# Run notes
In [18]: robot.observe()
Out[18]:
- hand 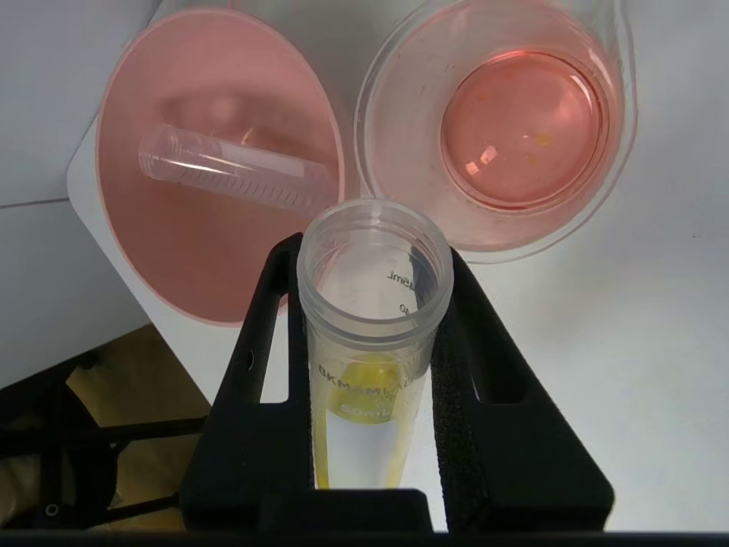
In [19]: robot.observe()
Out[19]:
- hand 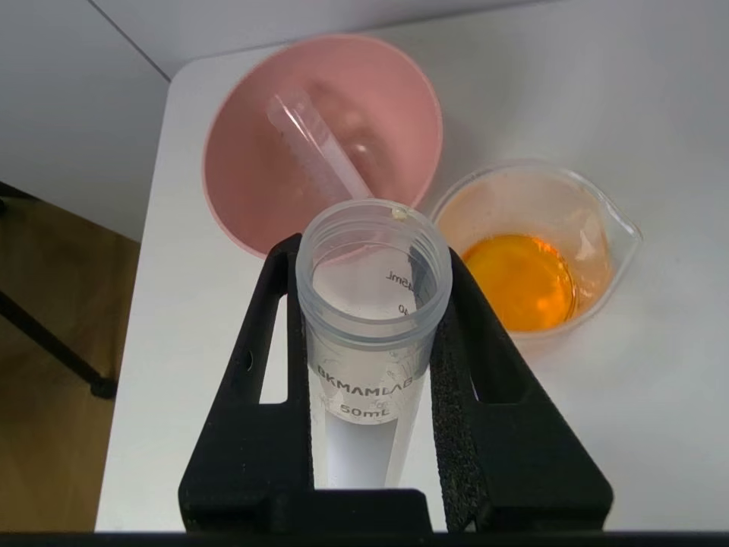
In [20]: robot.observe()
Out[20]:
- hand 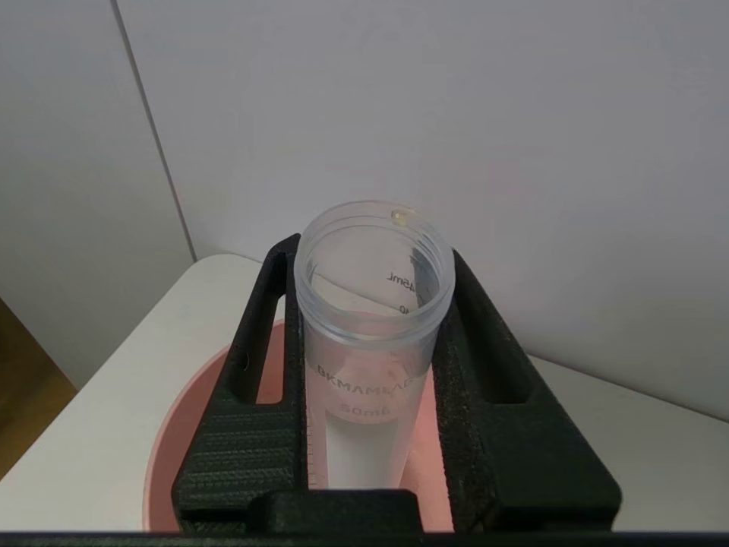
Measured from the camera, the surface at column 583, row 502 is 7 centimetres away.
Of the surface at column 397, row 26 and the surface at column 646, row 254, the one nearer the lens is the surface at column 397, row 26.
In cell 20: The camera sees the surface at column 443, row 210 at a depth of 27 centimetres.
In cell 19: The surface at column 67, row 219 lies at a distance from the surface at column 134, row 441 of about 134 centimetres.
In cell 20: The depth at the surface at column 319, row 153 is 27 centimetres.
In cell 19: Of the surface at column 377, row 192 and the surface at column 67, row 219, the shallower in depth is the surface at column 377, row 192.
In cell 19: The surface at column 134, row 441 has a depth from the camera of 36 centimetres.
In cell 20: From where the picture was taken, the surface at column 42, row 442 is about 27 centimetres away.
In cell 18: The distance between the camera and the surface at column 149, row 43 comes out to 23 centimetres.
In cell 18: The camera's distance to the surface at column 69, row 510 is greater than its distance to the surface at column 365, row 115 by 63 centimetres.
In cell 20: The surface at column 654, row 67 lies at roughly 19 centimetres from the camera.
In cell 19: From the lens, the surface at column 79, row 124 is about 53 centimetres away.
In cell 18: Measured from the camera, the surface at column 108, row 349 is 161 centimetres away.
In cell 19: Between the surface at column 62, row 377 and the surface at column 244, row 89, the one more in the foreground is the surface at column 244, row 89.
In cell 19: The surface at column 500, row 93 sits 35 centimetres from the camera.
